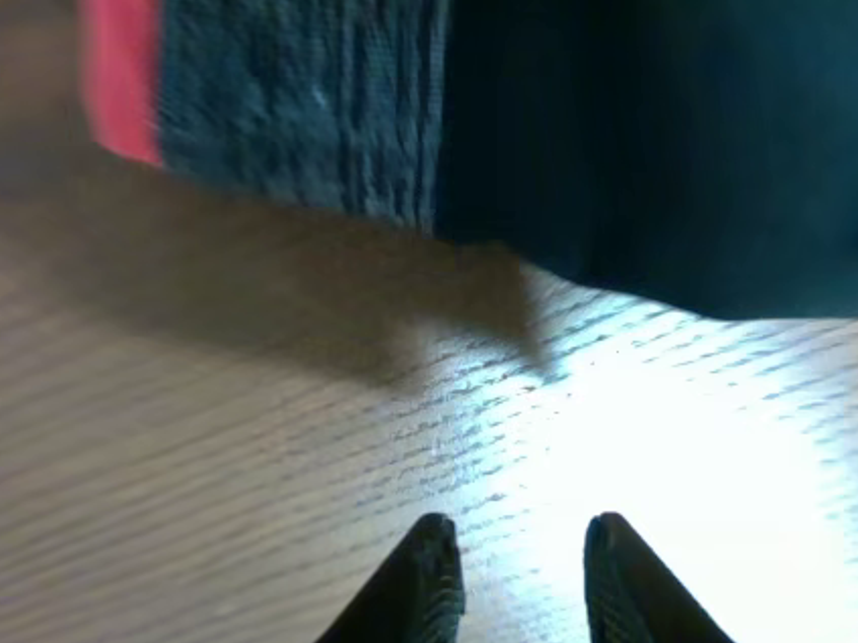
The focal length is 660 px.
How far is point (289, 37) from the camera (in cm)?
8.6
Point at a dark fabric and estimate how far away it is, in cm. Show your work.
Pixel: (305, 29)
Edge pixels: (158, 69), (442, 89)
Apparent size = √((442 − 158)² + (89 − 69)²) = 285 px
True size ≈ 3.7 cm
Depth = focal length × true size ÷ apparent size = 660 × 3.7 ÷ 285 = 8.6 cm
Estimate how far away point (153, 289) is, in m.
0.105
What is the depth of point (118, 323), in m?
0.107
